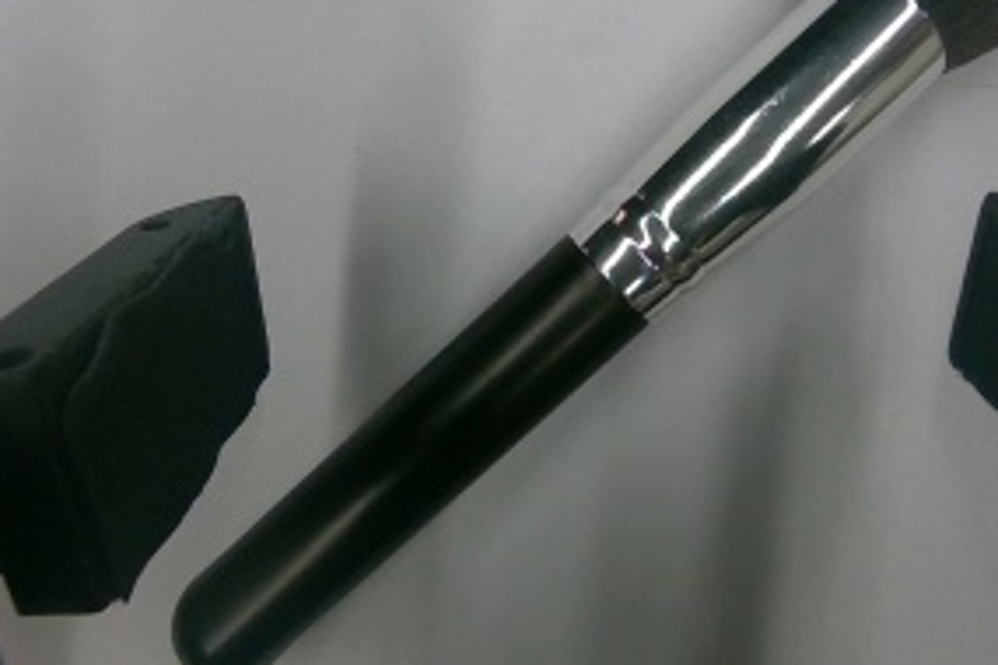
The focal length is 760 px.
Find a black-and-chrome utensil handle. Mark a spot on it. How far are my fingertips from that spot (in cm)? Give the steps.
Where the fingertips would meet: at (621, 269), depth ≈ 11.2 cm
Black-and-chrome utensil handle: at (562, 320), depth ≈ 9.9 cm
Forward = object depth - fingertip depth = 9.9 - 11.2 = -1.3 cm
Right of the fingertips ≈ -0.9 cm
Down from the fingertips ≈ 0.6 cm
Total distance = sqrt(forward^2 + right^2 + down^2) = sqrt((-1.3)^2 + (-0.9)^2 + 0.6^2) = 1.7 cm
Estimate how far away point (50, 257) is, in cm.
11.4
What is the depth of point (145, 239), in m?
0.076
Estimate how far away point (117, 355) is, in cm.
6.4
